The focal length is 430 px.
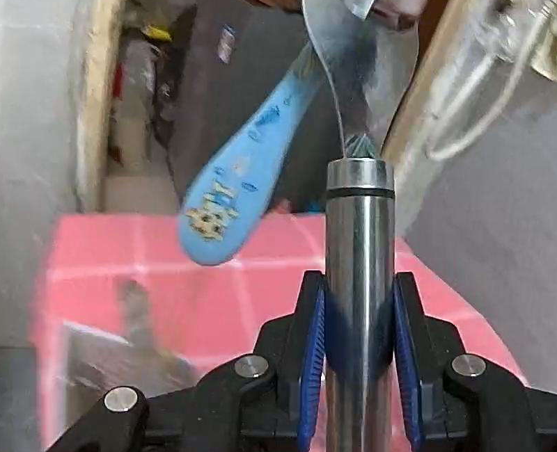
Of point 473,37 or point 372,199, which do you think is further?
point 473,37

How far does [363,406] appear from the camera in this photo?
0.101 meters

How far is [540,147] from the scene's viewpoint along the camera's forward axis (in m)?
0.764

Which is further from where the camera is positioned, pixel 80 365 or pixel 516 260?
pixel 516 260

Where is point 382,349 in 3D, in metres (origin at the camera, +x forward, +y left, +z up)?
(0.104, -0.025, -0.032)

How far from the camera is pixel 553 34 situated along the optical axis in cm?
62.7

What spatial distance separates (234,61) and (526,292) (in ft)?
3.063

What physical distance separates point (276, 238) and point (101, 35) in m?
0.447

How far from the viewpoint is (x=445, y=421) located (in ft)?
0.230

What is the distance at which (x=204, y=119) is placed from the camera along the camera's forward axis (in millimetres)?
1334

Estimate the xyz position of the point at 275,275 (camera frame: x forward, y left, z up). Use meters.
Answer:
(0.472, 0.004, -0.054)

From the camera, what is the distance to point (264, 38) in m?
1.069

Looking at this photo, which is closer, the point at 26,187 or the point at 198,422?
the point at 198,422

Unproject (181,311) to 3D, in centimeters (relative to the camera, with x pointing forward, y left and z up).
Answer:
(41.3, 9.7, -8.5)

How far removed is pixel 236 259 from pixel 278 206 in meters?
1.025

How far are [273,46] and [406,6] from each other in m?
0.468

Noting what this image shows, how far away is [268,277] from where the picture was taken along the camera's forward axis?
46.6 cm

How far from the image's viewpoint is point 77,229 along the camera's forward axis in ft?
1.508

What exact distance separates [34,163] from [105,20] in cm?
29.6

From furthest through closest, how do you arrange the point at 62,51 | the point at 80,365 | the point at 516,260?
the point at 516,260 → the point at 62,51 → the point at 80,365

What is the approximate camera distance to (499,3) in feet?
2.354

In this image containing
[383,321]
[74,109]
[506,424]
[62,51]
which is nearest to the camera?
[506,424]

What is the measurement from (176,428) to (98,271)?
0.382 meters
